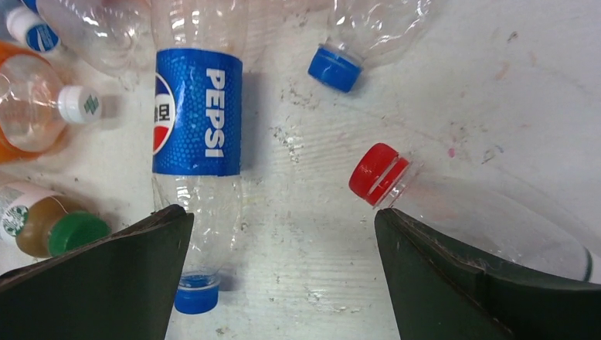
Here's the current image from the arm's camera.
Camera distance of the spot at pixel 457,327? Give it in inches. 3.1
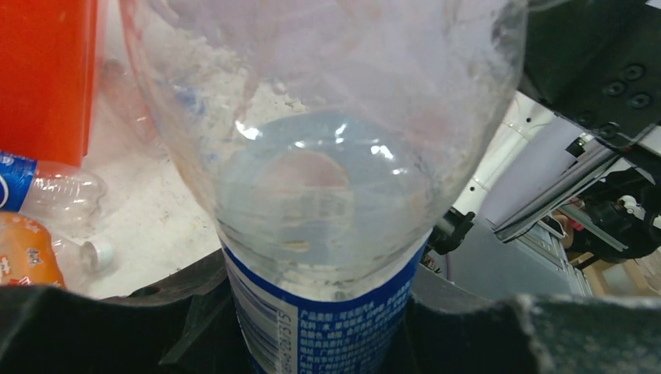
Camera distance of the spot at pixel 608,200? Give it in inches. 48.0
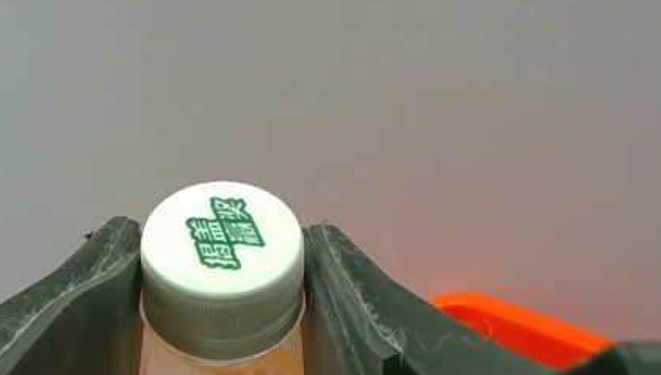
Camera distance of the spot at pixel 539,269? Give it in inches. 24.0
